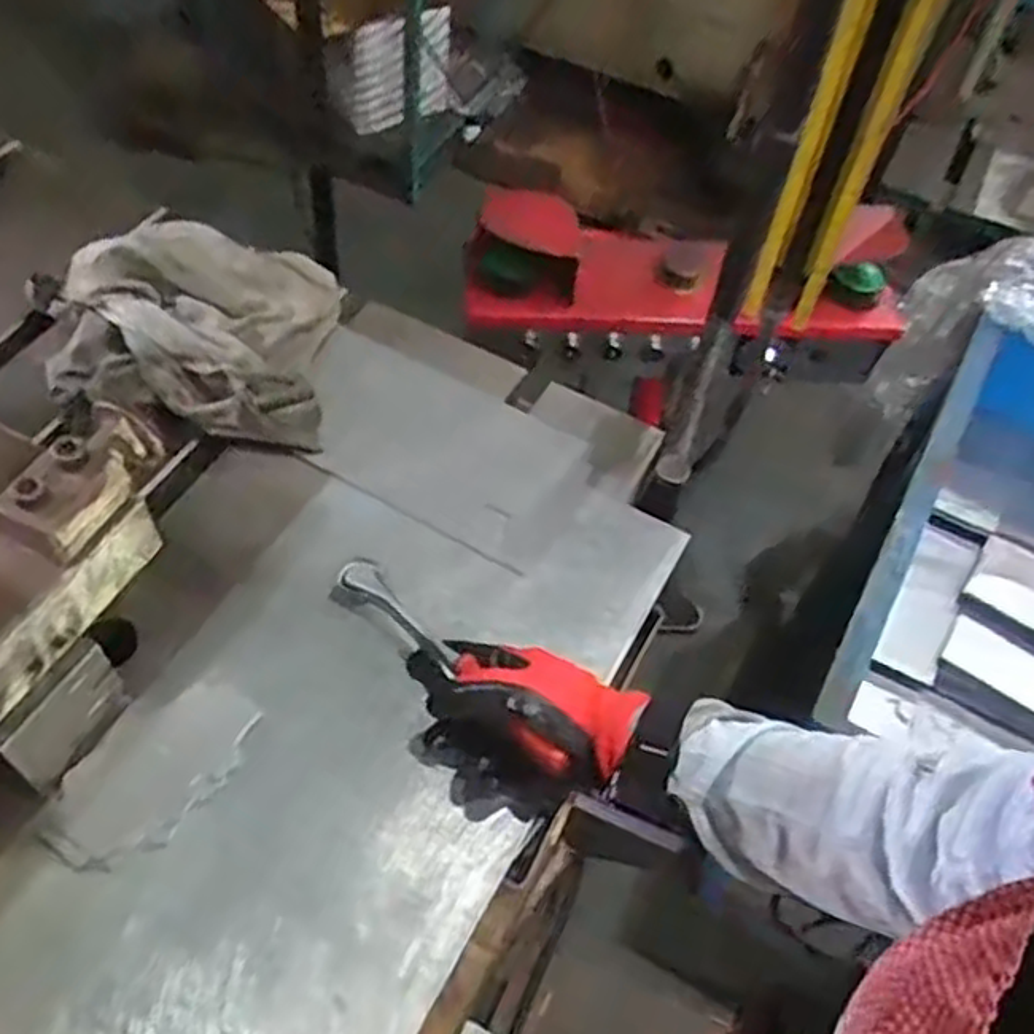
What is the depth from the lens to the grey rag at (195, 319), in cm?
76.6
